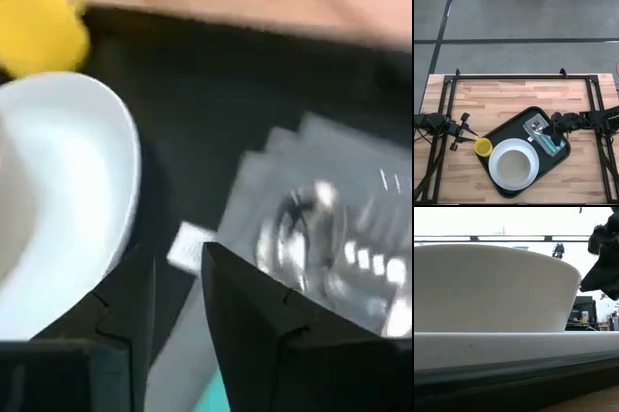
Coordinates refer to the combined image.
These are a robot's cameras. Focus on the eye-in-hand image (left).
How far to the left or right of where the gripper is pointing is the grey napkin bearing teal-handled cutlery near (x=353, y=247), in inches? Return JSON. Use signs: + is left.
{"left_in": -3.9}
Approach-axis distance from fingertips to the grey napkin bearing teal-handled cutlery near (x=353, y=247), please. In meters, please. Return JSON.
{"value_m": 0.088}
